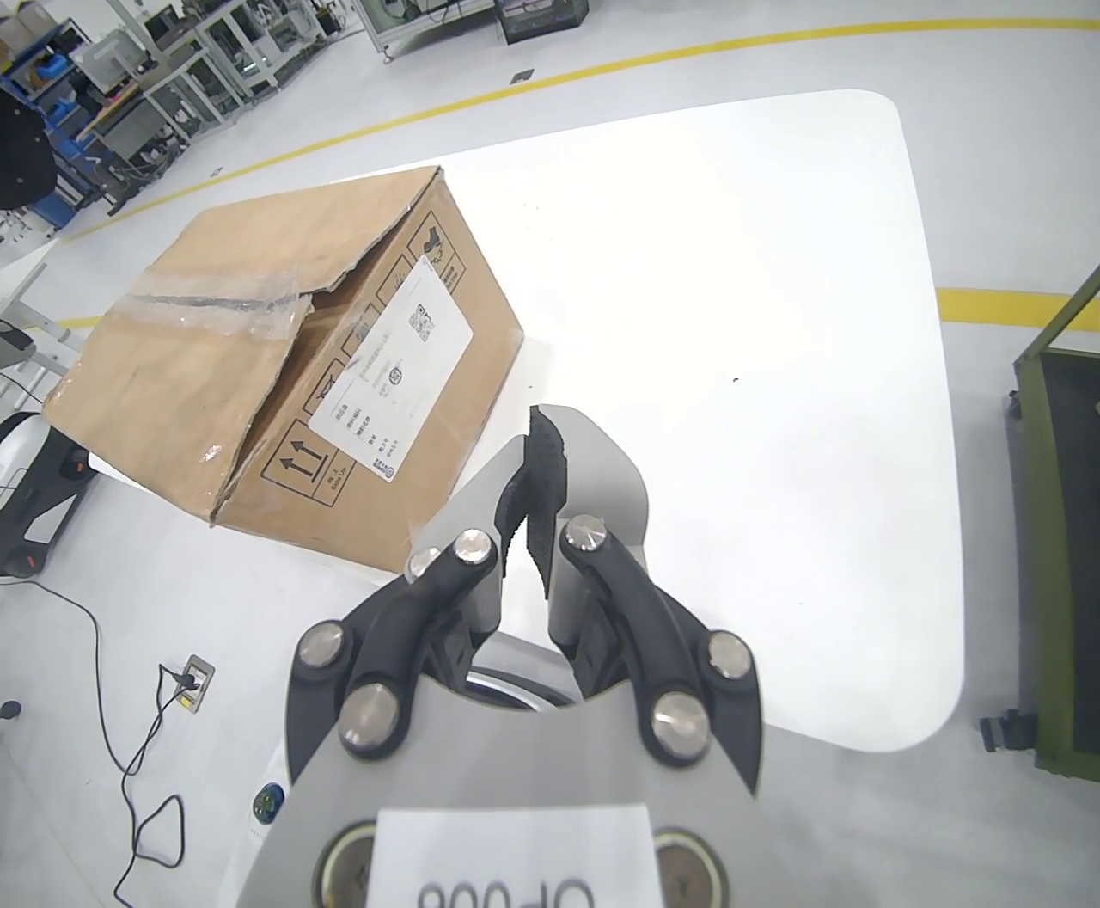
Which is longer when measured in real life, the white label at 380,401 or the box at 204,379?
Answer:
box
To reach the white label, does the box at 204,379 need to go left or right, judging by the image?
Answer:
right
